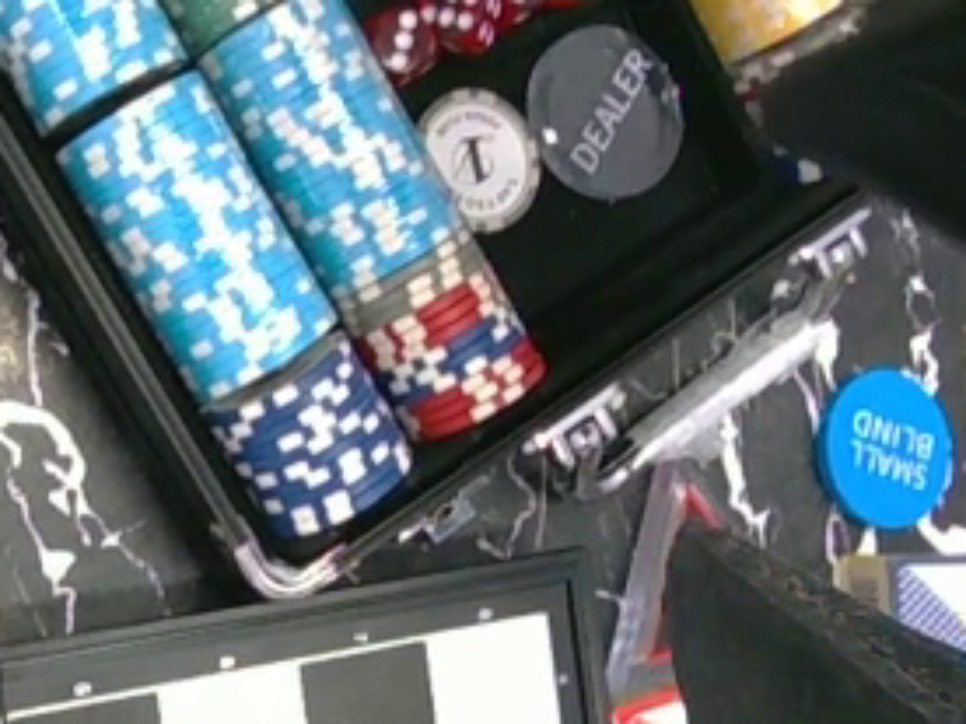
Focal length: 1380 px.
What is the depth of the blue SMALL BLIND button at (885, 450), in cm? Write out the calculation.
Real size ≈ 5.1 cm
Opposite edges: (885, 368), (885, 529)
Size in pixels = 529 - 368 = 161 px
Depth = focal length · real size / size in pixels = 1380 · 5.1 / 161 = 43.7 cm
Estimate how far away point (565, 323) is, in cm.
36.5
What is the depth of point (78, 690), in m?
0.314
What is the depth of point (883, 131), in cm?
24.9
